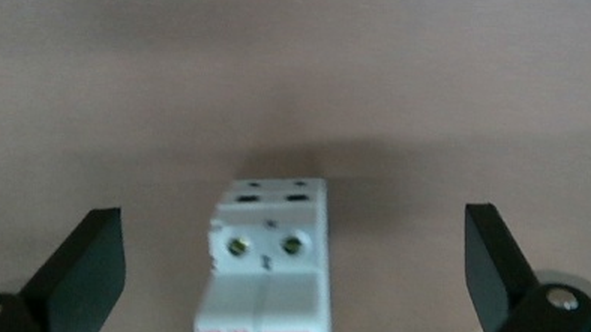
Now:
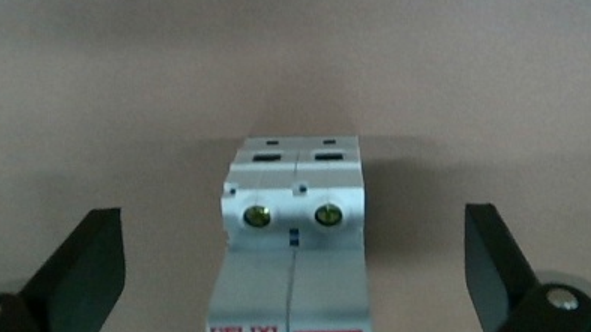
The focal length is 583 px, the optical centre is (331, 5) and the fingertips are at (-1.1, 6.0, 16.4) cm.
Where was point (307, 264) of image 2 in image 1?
[274, 283]
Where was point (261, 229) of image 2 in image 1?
[240, 255]
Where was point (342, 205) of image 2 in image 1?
[305, 236]
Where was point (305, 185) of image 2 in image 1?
[276, 221]
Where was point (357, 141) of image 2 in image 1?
[321, 182]
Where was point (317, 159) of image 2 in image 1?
[286, 200]
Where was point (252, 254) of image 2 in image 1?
[233, 275]
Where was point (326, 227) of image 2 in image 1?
[290, 254]
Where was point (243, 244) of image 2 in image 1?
[226, 267]
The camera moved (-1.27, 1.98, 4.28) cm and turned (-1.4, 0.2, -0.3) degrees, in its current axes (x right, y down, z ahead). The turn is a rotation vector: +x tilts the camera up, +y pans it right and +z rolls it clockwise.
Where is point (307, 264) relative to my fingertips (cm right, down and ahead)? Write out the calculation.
In image 1: (274, 283)
Lens distortion: small
Without the rotation = (274, 283) rotated by (1.4, -0.2, 0.3) degrees = (271, 266)
Disparity in x = 271 - 307 = -36 px
Pixels from centre = 271 - 331 = -60 px
Depth = (focal length · move right - pixels from centre · move ahead) / disparity = (583 · (-1.27) - (-60) · 4.28) / (-36) = (-740.41 - (-256.8)) / (-36) = -483.61 / (-36) = 13.4 cm
Right of the camera = (x - centre x) · depth / focal length = (307 - 331) · 13.4 / 583 = -0.6 cm
Down from the camera = (y - centre y) · depth / focal length = (264 - 5) · 13.4 / 583 = 6.0 cm
Offset = (right, down, depth) - fingertips = (-0.6, 6.0, 13.4) - (-1.1, 6.0, 16.4) = (0.5, 0.0, -3.0) cm
Between the fingers? maybe
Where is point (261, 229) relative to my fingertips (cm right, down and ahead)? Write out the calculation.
In image 1: (240, 255)
Lens distortion: small, but there's too little parallax to triangulate reliably
Depth by eye ≈ 14.5 cm
Right of the camera = (x - centre x) · depth / focal length = (261 - 331) · 14.5 / 583 = -1.7 cm
Down from the camera = (y - centre y) · depth / focal length = (229 - 5) · 14.5 / 583 = 5.6 cm
Offset = (right, down, depth) - fingertips = (-1.7, 5.6, 14.5) - (-1.1, 6.0, 16.4) = (-0.6, -0.4, -1.9) cm
Between the fingers? yes
